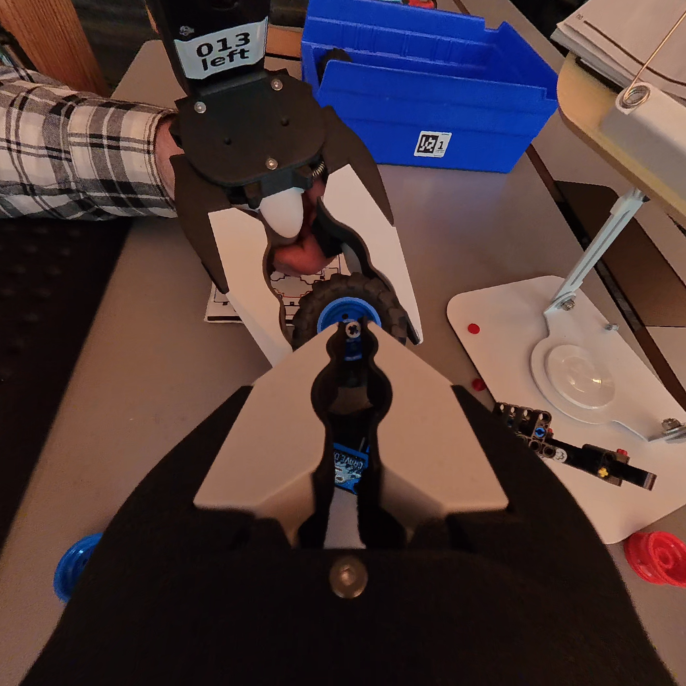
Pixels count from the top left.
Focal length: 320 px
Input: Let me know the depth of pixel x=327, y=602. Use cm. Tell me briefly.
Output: Seen from the camera, pixel x=327, y=602 lies at a depth of 4.5 cm.
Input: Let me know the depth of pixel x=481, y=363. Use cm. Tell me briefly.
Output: Seen from the camera, pixel x=481, y=363 lies at a depth of 27.6 cm.
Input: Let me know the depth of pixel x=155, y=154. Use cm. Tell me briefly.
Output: Seen from the camera, pixel x=155, y=154 lies at a depth of 23.6 cm.
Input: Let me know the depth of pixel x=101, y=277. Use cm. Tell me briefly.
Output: Seen from the camera, pixel x=101, y=277 lies at a depth of 27.3 cm.
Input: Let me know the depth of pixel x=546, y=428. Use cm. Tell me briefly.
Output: Seen from the camera, pixel x=546, y=428 lies at a depth of 17.1 cm.
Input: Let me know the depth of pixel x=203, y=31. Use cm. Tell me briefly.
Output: Seen from the camera, pixel x=203, y=31 lies at a depth of 13.1 cm.
